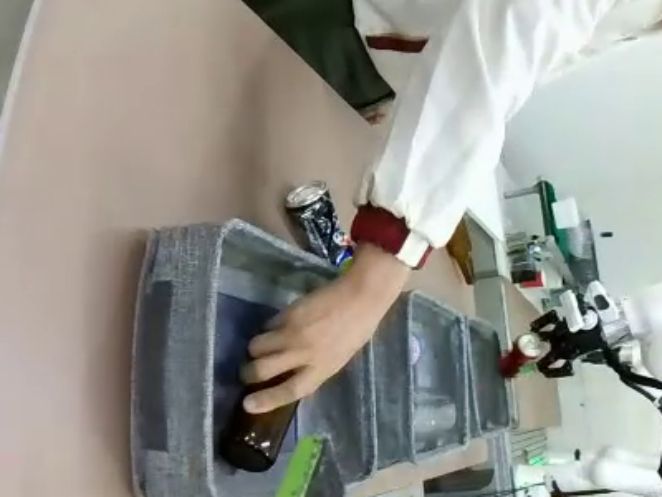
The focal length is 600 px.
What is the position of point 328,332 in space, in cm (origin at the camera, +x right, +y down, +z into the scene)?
(-0.3, 7.4, 52.9)

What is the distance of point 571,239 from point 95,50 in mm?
2539

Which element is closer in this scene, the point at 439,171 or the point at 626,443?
the point at 439,171

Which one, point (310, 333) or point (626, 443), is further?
point (626, 443)

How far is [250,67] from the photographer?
2.289 ft

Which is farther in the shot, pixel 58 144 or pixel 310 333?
pixel 310 333

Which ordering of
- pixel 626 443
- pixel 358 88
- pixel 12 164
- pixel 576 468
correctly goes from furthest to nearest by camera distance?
pixel 626 443
pixel 576 468
pixel 358 88
pixel 12 164

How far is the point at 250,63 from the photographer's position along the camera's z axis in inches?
27.54

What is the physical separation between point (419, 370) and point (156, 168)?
1.905 feet

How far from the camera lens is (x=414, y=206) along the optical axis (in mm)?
541

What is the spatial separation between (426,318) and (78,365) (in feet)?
2.055

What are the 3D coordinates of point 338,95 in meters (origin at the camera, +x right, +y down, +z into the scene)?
(0.009, -0.238, 0.913)

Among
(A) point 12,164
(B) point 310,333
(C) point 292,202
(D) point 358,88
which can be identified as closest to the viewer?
(A) point 12,164

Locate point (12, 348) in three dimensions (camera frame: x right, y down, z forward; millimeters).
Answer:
(-217, 65, 364)

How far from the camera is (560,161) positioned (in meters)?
3.611

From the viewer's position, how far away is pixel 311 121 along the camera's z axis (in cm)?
81.4

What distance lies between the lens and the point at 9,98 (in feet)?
1.303

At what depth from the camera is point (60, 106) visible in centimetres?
43.5

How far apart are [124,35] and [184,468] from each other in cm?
37.5

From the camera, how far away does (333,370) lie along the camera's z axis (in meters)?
0.541

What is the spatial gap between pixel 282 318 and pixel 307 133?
339 millimetres

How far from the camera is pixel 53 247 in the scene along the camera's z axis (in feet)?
1.354

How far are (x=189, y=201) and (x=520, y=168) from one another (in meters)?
3.475
